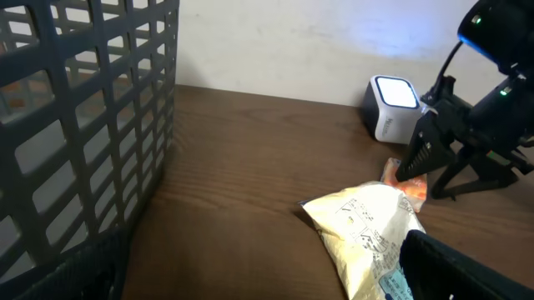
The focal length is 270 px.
| claw tip to the white printed packet seen at (364, 217) distance | 19.7 cm. |
